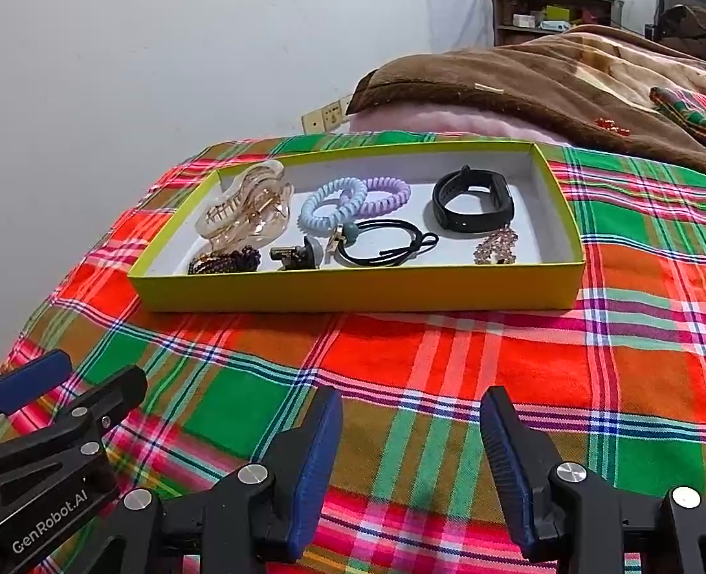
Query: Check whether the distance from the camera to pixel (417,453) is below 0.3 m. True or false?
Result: true
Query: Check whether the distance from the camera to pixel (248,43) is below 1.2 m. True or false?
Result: true
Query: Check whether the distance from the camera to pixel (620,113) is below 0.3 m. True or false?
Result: false
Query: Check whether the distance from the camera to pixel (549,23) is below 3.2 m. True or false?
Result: true
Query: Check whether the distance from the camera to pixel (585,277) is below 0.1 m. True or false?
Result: false
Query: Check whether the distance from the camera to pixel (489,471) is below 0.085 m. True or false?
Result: false
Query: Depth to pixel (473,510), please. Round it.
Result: approx. 0.13 m
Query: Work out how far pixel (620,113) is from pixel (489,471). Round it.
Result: approx. 0.58 m
